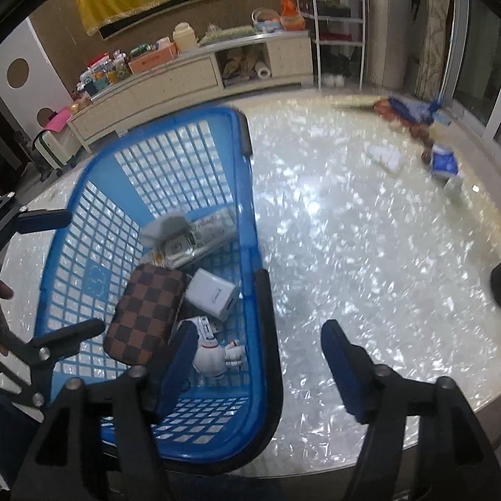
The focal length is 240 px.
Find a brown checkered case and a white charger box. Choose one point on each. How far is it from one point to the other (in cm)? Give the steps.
Brown checkered case: at (147, 312), depth ≈ 19.7 cm
White charger box: at (212, 295), depth ≈ 22.4 cm
Gap in the image plane ≈ 6.0 cm
Depth gap = 22.4 - 19.7 = 2.7 cm
Straight-line distance = √(gap in the image plane² + depth gap²) = √(6.0² + 2.7²) = 6.6 cm
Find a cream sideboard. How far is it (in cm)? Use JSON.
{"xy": [181, 77], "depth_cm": 108.1}
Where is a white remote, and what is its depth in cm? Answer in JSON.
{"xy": [197, 239], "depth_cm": 25.5}
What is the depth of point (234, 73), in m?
1.256
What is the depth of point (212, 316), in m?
0.235
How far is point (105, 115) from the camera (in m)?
1.152
